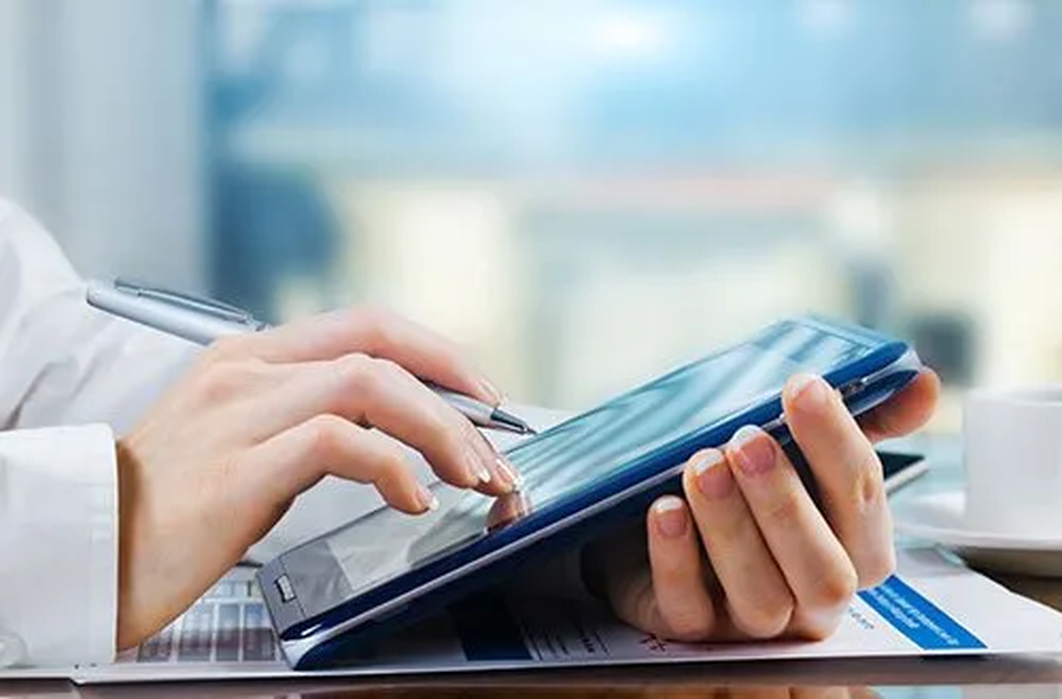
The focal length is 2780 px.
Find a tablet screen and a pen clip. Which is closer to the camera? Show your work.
Tablet screen: at (563, 464), depth ~ 73.8 cm
Pen clip: at (187, 302), depth ~ 84.0 cm
Comparison: 73.8 < 84.0
Closer: tablet screen
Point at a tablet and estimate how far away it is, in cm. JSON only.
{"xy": [559, 489], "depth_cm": 70.2}
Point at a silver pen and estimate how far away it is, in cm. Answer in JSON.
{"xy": [234, 324], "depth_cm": 83.5}
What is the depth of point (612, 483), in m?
0.684
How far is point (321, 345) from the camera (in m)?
0.790
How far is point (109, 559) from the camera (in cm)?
71.4
